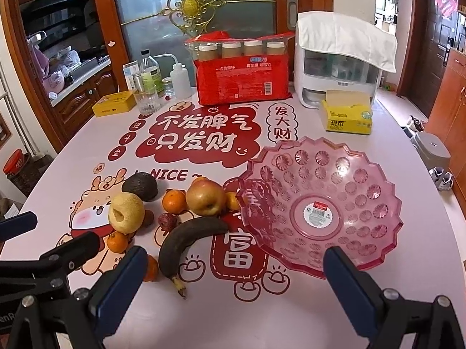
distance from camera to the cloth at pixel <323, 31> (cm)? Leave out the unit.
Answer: 42.1
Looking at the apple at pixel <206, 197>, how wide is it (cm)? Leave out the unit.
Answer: 6.7
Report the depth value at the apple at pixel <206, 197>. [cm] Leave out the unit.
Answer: 34.0
